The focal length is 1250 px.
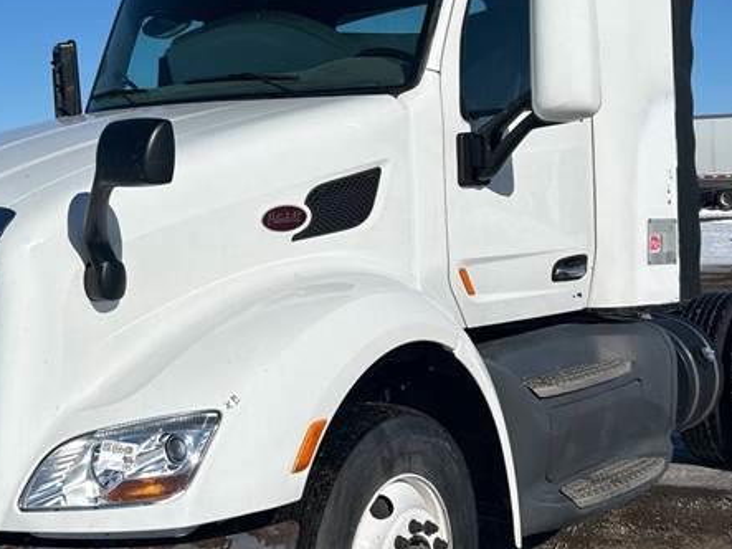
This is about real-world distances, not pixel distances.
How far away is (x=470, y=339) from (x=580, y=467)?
775 mm

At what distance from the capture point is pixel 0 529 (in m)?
3.21

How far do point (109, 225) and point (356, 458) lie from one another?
3.14ft

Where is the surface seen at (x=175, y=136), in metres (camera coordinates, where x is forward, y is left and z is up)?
(3.87, 0.60, 0.43)

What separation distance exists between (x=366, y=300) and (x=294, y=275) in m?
0.25

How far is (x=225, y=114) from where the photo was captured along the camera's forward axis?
4.16m

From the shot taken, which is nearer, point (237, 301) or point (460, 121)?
point (237, 301)

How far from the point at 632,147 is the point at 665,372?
3.18 ft

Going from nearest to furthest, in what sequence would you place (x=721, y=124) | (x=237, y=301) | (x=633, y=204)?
(x=237, y=301) < (x=633, y=204) < (x=721, y=124)

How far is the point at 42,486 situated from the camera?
3.19 m

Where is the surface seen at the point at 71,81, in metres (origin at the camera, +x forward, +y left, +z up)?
(5.80, 1.39, 0.91)

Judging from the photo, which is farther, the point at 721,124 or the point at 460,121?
the point at 721,124

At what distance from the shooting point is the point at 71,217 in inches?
132

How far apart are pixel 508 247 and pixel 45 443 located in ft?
6.73

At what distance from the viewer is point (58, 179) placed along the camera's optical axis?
3513 millimetres

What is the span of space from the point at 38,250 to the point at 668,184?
3309mm

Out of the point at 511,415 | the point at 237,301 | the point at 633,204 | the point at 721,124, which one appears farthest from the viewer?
the point at 721,124

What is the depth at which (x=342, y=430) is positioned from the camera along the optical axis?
12.0ft

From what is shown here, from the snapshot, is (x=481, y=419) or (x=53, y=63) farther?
(x=53, y=63)

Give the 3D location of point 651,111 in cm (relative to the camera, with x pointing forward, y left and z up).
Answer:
(553, -126, 72)

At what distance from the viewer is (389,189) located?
409 cm

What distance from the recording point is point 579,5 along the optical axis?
13.5 ft

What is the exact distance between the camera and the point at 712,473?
7097mm
